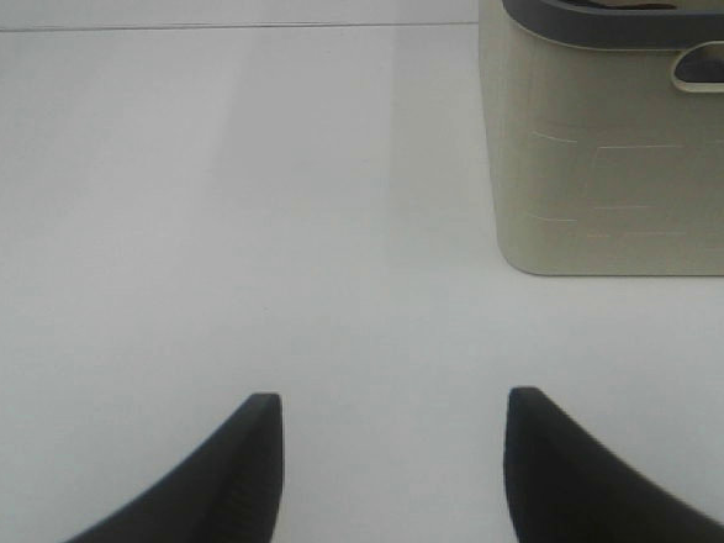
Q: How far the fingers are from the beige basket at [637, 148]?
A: About 294 millimeters straight-line.
